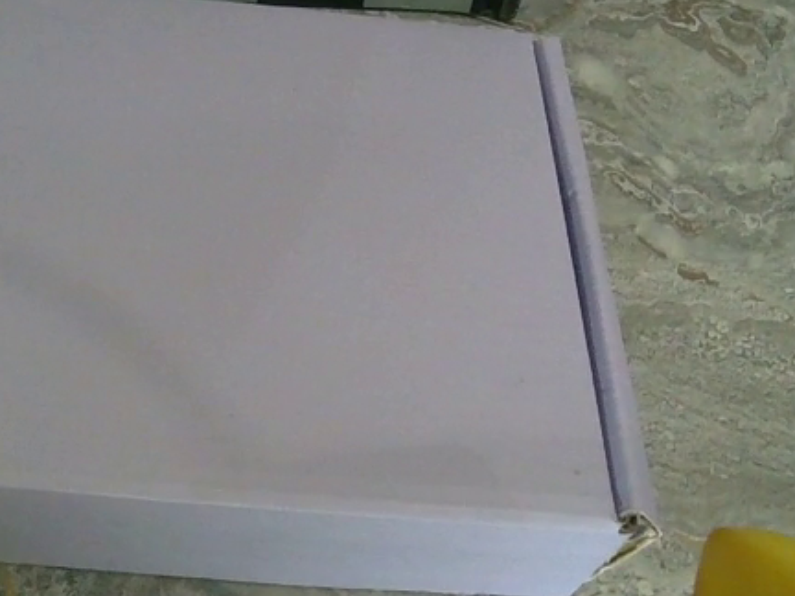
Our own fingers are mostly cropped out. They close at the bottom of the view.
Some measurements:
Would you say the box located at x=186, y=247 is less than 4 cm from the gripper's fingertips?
Nope
